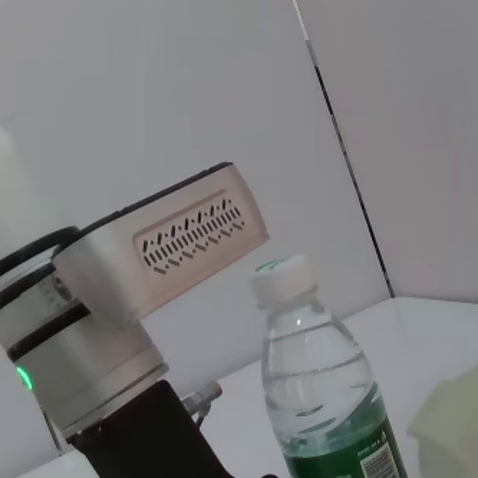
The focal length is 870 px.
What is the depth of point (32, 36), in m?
0.859
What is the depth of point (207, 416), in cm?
82.4
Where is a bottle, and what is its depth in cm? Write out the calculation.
Position in the image: (333, 424)
Opposite edges: (276, 435), (382, 399)
Span in pixels = √((382 − 276)² + (435 − 399)²) = 112 px
Real span ≈ 5.9 cm
Depth = focal length × real span ÷ span in pixels = 870 × 5.9 ÷ 112 = 45.8 cm
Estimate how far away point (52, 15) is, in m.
0.868
